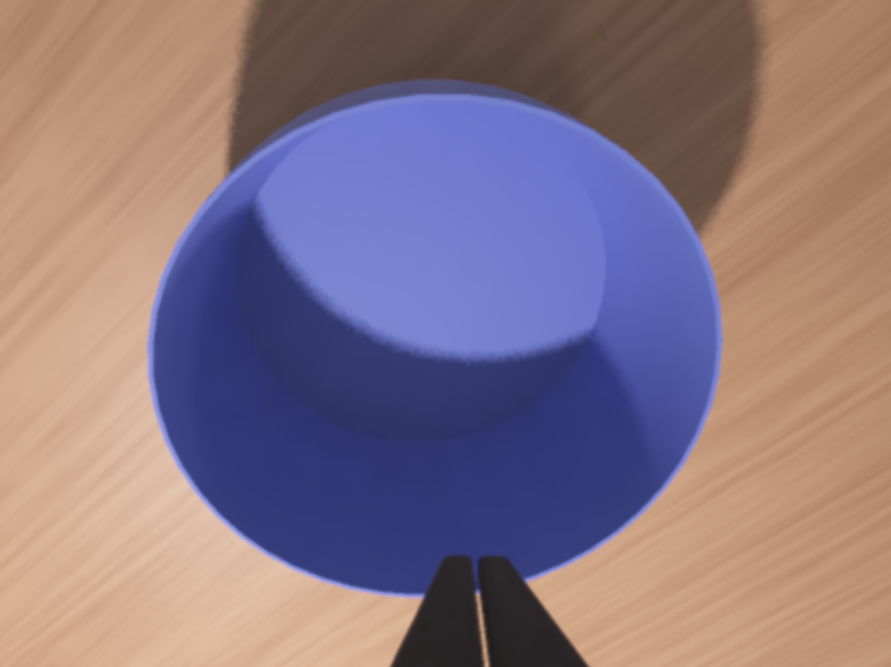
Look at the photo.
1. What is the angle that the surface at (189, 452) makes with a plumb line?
1 degree.
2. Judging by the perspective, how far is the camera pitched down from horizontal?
63 degrees.
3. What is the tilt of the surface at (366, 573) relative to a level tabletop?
90 degrees.
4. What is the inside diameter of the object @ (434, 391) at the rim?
159 mm.
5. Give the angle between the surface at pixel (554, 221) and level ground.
0 degrees.
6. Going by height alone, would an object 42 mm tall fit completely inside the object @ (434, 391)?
Yes.
